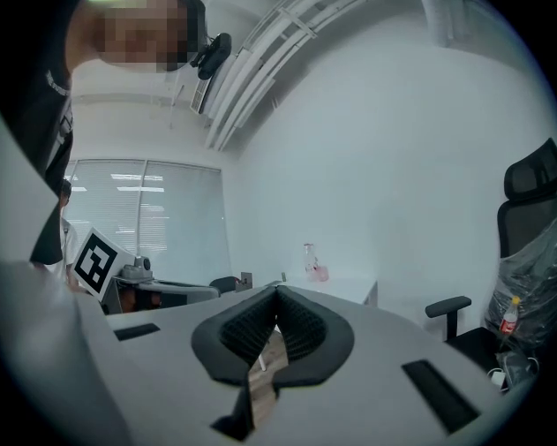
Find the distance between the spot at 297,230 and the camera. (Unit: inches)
About 44.2 in.

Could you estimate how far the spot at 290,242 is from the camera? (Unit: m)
About 1.185 m.

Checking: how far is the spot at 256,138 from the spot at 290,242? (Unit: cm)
About 146.2 cm.

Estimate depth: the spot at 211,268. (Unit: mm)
About 1511 mm.

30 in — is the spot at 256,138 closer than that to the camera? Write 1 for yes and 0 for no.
0

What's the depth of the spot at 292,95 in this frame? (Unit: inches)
About 42.9 in.

